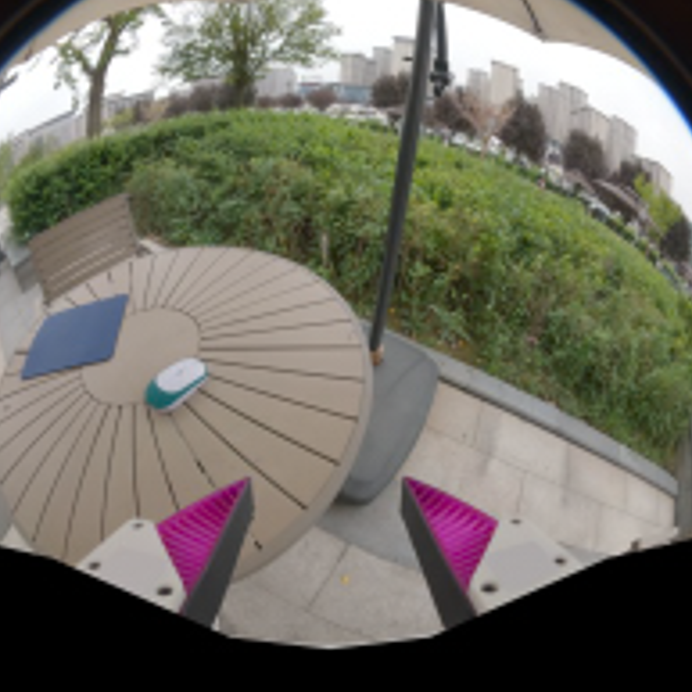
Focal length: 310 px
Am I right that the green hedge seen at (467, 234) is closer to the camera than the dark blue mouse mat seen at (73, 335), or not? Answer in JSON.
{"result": false}
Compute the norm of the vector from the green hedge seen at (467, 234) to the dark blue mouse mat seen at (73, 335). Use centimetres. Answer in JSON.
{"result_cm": 157.4}
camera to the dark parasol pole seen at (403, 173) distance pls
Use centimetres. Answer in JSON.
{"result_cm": 80.4}
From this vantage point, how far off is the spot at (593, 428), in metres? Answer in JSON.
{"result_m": 1.401}
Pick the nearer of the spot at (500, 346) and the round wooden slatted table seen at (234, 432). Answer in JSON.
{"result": "round wooden slatted table seen at (234, 432)"}
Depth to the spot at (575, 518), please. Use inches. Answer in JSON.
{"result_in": 40.1}
